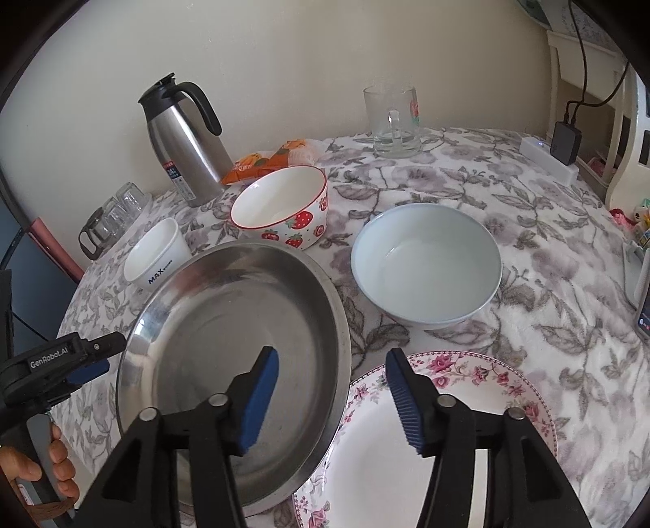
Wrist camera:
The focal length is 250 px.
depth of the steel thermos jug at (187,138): 34 cm.
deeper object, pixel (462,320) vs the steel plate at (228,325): The steel plate at (228,325).
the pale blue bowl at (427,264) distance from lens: 20 cm.
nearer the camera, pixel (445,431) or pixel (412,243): Pixel (445,431).
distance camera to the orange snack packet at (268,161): 39 cm.
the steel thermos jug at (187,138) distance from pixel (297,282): 38 cm.
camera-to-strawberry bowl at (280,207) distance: 32 cm.
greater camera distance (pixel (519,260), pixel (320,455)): Pixel (519,260).
